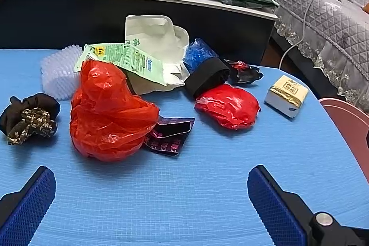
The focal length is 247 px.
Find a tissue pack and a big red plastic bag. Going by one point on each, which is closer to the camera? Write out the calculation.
Tissue pack: pixel (286, 94), depth ~ 32.0 cm
Big red plastic bag: pixel (109, 113), depth ~ 19.2 cm
Depths: 19.2 < 32.0
Closer: big red plastic bag
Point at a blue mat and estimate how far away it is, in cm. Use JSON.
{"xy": [137, 230], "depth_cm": 18.7}
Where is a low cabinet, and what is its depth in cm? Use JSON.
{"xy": [112, 14], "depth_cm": 36.2}
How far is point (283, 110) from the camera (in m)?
0.32
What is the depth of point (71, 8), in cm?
35.2
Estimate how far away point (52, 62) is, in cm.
30.2
